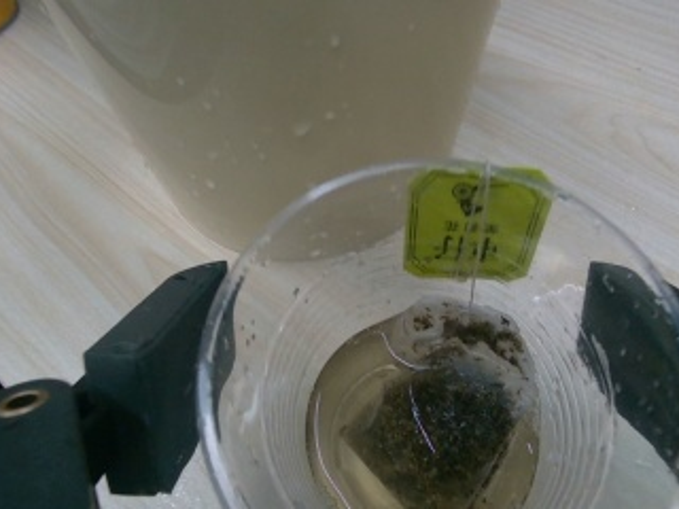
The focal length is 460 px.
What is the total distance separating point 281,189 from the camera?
14.4cm

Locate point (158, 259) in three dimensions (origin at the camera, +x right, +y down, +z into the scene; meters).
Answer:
(-0.074, 0.002, 0.191)

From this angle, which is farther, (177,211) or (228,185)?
(177,211)

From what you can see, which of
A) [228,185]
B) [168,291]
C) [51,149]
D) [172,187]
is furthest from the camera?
[51,149]

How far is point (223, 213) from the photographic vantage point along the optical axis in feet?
0.537

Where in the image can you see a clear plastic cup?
[446,350]

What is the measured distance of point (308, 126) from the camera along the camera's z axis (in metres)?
0.125

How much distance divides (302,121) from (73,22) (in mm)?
58

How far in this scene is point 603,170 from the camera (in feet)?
0.657

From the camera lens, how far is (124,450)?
6.9 cm

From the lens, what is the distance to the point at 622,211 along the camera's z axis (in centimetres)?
18.9

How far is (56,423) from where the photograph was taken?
59 mm

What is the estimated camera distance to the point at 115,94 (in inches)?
5.18

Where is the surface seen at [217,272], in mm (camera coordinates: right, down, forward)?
(-23, 3, 90)

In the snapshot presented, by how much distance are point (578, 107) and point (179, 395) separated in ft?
0.748

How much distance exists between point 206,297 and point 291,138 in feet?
0.196

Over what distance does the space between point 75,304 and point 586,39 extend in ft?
0.947

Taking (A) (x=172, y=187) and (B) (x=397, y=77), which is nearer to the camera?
(B) (x=397, y=77)

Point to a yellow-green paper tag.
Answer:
[478, 225]
